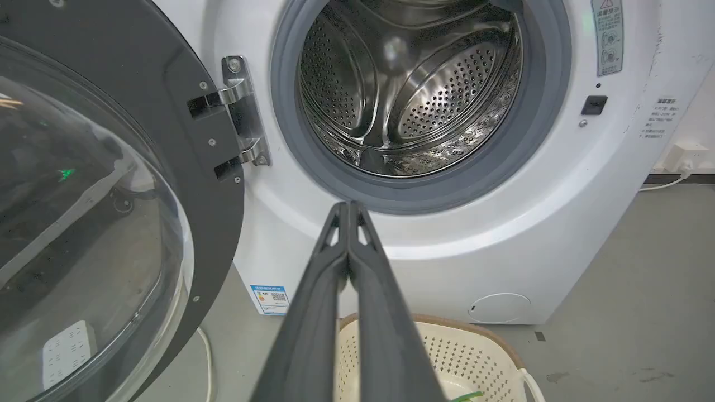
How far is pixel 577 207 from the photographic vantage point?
36.2cm

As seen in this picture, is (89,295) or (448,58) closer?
(89,295)

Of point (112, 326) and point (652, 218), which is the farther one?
point (652, 218)

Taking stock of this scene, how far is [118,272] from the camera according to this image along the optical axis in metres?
0.278

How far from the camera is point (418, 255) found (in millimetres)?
452

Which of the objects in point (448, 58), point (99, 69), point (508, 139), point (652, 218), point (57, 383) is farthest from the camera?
point (652, 218)

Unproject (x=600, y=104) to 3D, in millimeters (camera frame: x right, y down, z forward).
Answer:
(283, -103, 298)

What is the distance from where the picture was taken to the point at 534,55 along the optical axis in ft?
0.961

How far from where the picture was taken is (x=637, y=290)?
61.9cm

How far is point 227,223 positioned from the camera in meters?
0.340

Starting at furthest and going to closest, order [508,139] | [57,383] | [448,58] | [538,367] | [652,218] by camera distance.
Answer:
[652,218]
[448,58]
[538,367]
[508,139]
[57,383]

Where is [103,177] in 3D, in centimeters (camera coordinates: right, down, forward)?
(-22.4, -1.5, 23.8)

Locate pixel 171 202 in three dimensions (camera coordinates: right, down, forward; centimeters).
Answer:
(-18.5, 0.9, 27.4)

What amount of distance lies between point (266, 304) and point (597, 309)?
745 millimetres

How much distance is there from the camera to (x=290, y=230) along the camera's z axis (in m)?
0.437

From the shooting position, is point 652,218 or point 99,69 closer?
point 99,69

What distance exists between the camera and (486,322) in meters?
0.559

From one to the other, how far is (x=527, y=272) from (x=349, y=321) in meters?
0.312

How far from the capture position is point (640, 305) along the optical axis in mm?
588

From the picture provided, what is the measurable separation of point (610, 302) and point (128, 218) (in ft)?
3.013

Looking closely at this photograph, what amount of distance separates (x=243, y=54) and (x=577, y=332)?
0.797 m

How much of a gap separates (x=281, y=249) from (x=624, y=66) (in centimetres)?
51.2

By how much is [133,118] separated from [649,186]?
137.0cm
